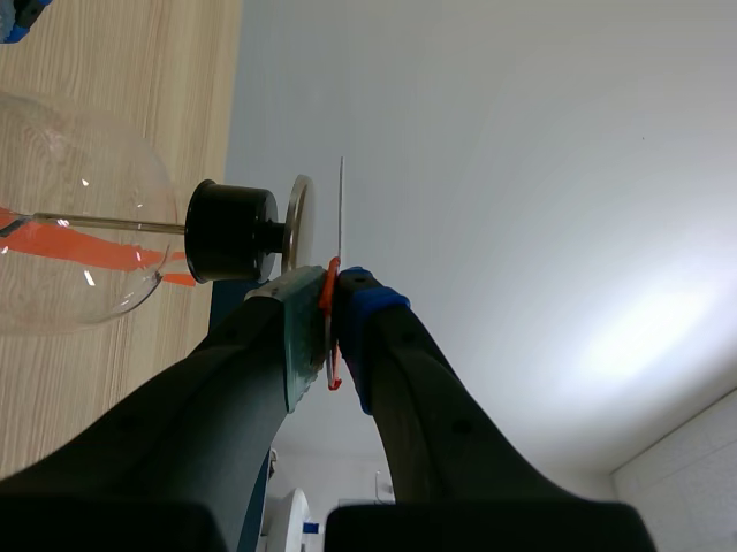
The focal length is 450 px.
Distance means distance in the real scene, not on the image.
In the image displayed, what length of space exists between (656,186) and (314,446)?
6.962 ft

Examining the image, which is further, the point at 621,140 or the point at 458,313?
the point at 458,313

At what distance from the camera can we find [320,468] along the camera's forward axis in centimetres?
260.9

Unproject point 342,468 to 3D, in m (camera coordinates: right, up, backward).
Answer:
(-0.192, -1.137, -2.608)

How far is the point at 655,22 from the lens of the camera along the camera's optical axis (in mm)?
886

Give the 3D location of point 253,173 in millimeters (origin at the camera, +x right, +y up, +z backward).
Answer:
(-317, 261, -1172)

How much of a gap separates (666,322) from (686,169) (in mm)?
654

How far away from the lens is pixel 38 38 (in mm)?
230

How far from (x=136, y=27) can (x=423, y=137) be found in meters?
0.825

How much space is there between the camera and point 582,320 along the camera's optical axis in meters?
1.570

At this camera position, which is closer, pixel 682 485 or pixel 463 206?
pixel 463 206

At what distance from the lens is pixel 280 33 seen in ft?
2.998

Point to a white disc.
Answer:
[342, 214]

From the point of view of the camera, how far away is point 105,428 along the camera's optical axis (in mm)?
62

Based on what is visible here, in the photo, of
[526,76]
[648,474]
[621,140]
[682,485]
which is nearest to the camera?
[526,76]

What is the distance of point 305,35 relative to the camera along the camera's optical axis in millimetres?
915

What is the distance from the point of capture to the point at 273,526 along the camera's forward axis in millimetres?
2152

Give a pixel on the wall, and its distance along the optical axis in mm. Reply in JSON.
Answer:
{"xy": [519, 173], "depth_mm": 1151}

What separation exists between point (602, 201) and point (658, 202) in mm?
147
